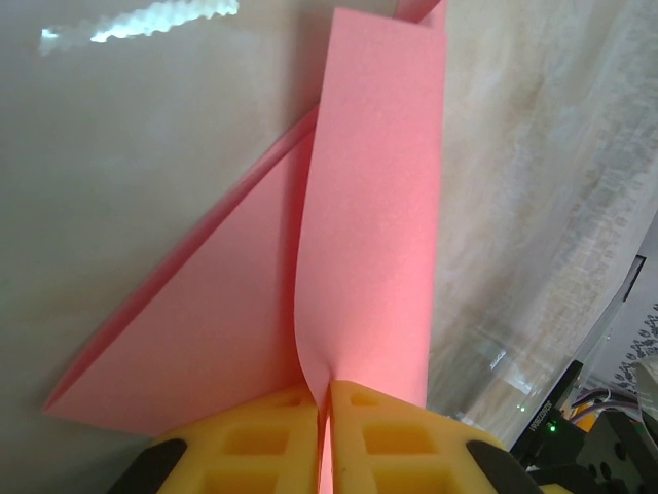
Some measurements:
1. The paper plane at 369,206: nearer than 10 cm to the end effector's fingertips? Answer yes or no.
Yes
